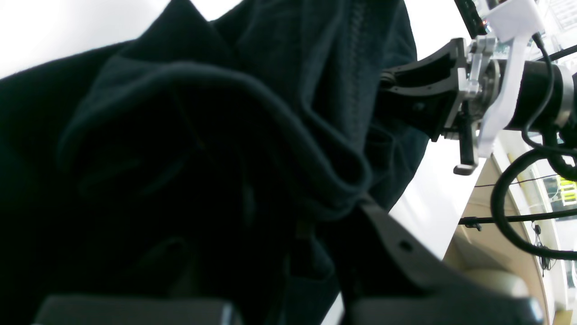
[request] So how far away from us is the spot at [78, 64] in this picture? Answer in a sentence.
[reply] The depth of the spot at [78, 64] is 111 millimetres.
[request] depth from camera for the spot at [513, 87]
Answer in a sentence.
[reply] Measured from the camera, the spot at [513, 87] is 153 millimetres away.
[request] Which is the closer of the two, the spot at [42, 168] or the spot at [485, 54]? Answer in a sentence.
[reply] Measured from the camera, the closer of the spot at [42, 168] and the spot at [485, 54] is the spot at [42, 168].
[request] I'd like the distance from the camera to the spot at [473, 103]. Answer in a sentence.
[reply] The camera is separated from the spot at [473, 103] by 171 millimetres.
[request] i need the depth for the spot at [11, 38]
Answer in a sentence.
[reply] Seen from the camera, the spot at [11, 38] lies at a depth of 106 millimetres.
[request] camera to the spot at [33, 171] distance pls
Answer in a sentence.
[reply] The camera is separated from the spot at [33, 171] by 99 millimetres.
